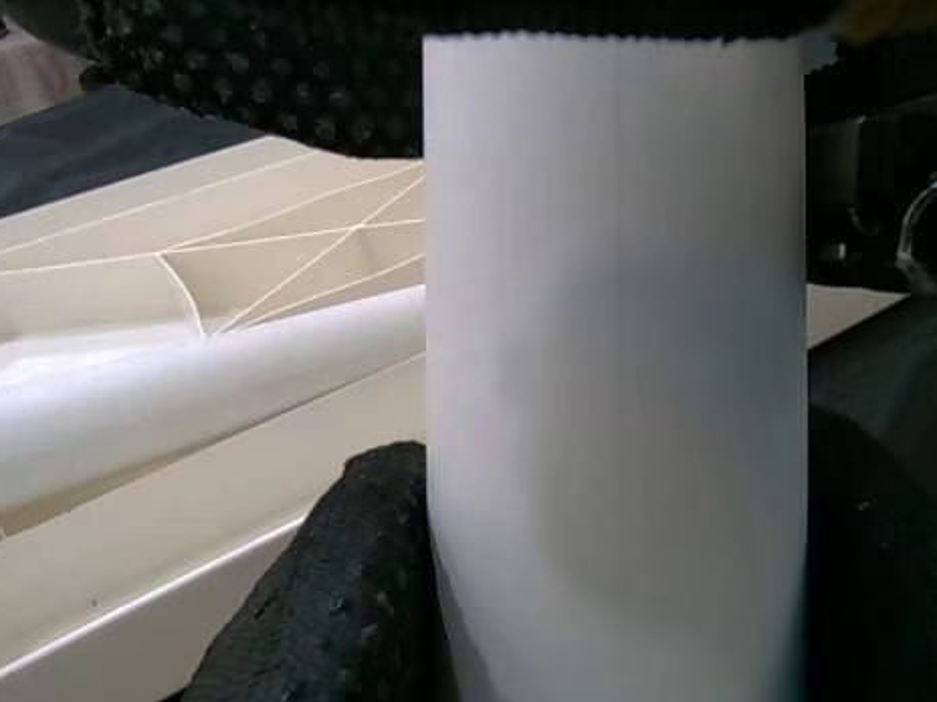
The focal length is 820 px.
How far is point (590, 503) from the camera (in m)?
0.066
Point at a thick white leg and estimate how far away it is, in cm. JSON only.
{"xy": [616, 245], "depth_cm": 6.5}
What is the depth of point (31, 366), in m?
0.369
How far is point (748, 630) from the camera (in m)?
0.066
